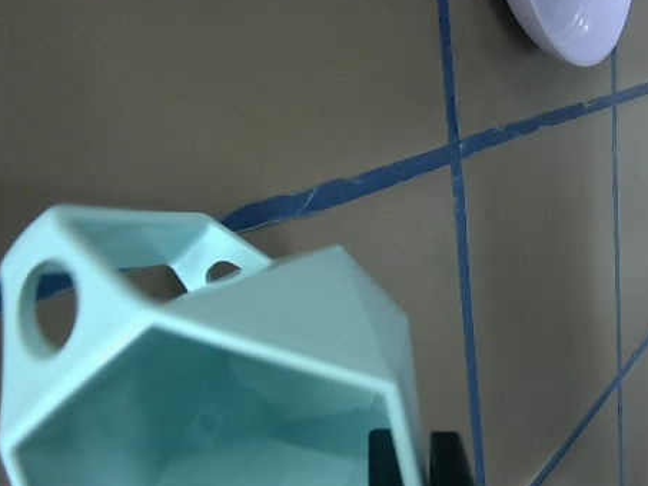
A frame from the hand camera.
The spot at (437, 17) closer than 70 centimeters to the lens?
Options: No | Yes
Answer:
Yes
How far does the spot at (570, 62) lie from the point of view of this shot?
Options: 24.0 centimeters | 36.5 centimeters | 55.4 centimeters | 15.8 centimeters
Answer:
36.5 centimeters
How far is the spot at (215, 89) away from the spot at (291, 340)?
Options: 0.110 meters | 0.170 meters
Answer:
0.110 meters
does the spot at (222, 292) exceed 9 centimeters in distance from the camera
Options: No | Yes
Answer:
Yes
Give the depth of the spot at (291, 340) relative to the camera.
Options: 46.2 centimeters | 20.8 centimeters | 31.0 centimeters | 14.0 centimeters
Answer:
14.0 centimeters
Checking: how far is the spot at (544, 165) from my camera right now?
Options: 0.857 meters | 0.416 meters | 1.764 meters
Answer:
0.416 meters
